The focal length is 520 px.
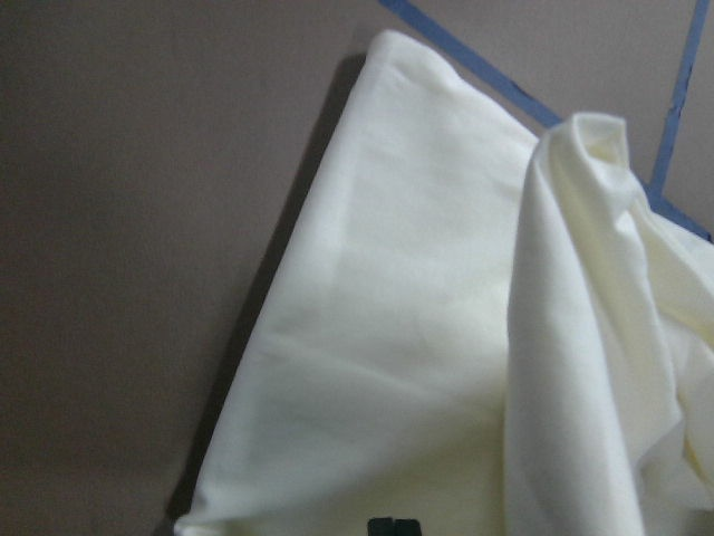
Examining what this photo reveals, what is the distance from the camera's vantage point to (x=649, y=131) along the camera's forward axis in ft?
0.905

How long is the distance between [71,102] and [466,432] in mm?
181

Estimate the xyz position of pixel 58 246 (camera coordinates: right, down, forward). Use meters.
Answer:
(-0.092, -0.008, 0.160)

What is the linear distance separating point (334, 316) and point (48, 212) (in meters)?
0.098

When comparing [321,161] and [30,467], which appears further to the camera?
[321,161]

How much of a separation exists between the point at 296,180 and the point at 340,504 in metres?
0.117

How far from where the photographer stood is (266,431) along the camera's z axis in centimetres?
17.6

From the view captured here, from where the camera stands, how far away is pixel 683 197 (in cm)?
28.1

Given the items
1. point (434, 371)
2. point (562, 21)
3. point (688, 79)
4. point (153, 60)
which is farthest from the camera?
point (688, 79)

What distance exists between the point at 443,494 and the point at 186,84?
0.175 metres

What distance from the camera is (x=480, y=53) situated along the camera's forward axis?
0.763 ft

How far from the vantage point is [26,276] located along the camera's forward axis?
0.509ft

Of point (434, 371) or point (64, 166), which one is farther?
point (434, 371)

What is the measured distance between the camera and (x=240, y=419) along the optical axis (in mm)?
174

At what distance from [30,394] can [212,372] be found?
2.06 inches

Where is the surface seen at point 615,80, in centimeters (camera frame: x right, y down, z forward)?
(13.4, -9.9, 26.9)

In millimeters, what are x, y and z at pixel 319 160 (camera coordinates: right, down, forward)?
(-14, -42, 196)

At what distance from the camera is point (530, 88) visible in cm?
24.3

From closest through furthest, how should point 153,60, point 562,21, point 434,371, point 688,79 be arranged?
1. point 153,60
2. point 434,371
3. point 562,21
4. point 688,79

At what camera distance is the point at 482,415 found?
0.205 metres

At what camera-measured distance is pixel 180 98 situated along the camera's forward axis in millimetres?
178

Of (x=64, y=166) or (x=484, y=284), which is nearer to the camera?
(x=64, y=166)

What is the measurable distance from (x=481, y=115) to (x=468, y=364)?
0.106m
